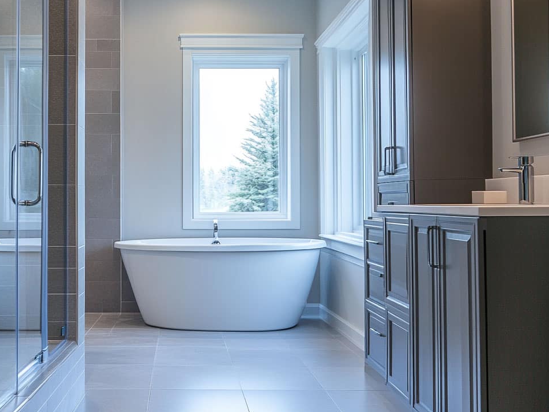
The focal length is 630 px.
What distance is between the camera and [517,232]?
6.05 feet

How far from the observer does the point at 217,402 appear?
9.69ft

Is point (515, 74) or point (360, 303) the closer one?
point (515, 74)

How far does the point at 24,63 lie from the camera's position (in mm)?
2288

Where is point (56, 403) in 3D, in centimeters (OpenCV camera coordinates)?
(-87, 79, 251)

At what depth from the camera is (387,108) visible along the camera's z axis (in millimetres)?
3202

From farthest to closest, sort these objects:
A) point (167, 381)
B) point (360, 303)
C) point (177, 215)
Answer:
point (177, 215) → point (360, 303) → point (167, 381)

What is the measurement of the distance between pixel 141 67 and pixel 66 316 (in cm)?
296

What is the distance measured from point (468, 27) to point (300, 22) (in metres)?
2.79

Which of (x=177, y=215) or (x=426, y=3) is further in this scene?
(x=177, y=215)

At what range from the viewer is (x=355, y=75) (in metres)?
4.94

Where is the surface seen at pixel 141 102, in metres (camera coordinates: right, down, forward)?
(-1.13, -0.88, 5.33)

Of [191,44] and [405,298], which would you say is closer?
[405,298]

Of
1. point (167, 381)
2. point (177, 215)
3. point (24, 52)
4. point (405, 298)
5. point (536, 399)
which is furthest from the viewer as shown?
point (177, 215)

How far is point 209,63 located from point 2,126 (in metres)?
3.64

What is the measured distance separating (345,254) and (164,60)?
2.31 metres

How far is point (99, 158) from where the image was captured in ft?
17.1

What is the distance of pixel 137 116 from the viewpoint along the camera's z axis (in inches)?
209

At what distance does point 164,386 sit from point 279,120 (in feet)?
9.59

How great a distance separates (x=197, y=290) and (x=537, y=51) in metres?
2.93

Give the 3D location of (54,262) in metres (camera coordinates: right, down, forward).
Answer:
(-0.99, 0.25, 2.83)

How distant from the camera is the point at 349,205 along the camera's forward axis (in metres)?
4.97

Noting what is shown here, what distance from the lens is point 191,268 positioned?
14.8ft
